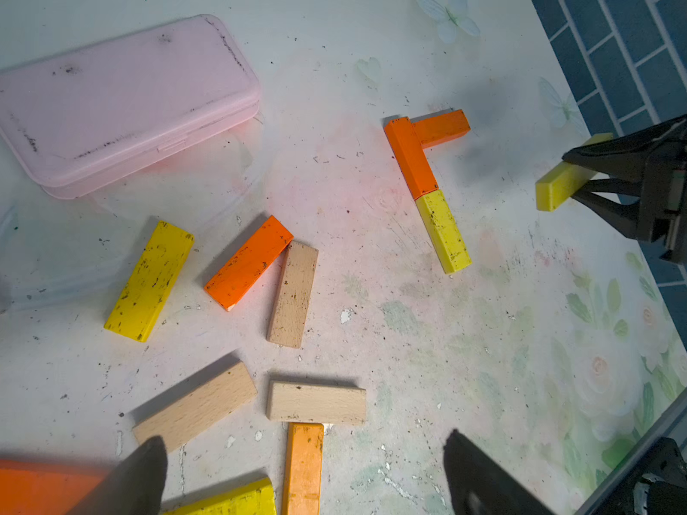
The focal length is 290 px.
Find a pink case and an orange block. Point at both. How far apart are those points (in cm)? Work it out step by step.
Pink case: pixel (92, 113), depth: about 21.9 cm
Orange block: pixel (263, 247), depth: about 25.9 cm
Offset in the image plane: about 15.5 cm
Depth offset = 25.9 - 21.9 = 4.0 cm
Distance = sqrt(offset in the image plane^2 + depth offset^2) = sqrt(15.5^2 + 4.0^2) = 16.0 cm
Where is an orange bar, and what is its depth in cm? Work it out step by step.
Location: (401, 133)
Edge pixels: (395, 119), (425, 193)
Size in the image = sqrt((425 - 395)^2 + (193 - 119)^2) = 80 px
Real size: about 8.7 cm
Distance from the camera = focal length * real size / size in the image = 290 * 8.7 / 80 = 31.5 cm
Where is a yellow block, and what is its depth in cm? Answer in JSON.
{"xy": [132, 320], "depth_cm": 21.8}
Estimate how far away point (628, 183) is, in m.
0.239
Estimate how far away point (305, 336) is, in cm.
27.2
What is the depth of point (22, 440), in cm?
19.8
